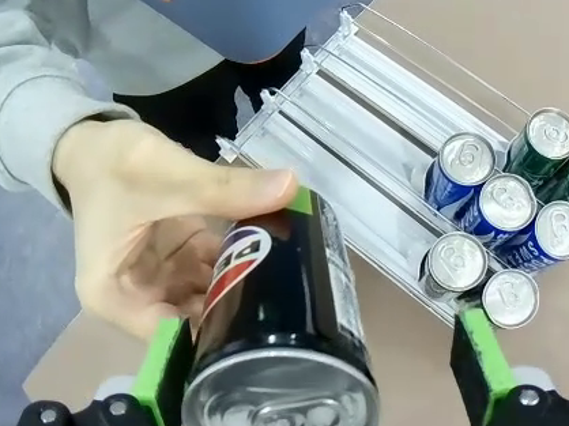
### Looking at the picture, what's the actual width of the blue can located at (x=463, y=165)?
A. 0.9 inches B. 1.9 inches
B. 1.9 inches

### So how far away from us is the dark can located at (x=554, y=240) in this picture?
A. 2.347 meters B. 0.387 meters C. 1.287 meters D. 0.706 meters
B. 0.387 meters

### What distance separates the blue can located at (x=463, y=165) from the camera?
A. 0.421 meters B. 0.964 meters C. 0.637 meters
A. 0.421 meters

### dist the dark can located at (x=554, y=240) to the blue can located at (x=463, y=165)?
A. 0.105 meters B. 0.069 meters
A. 0.105 meters

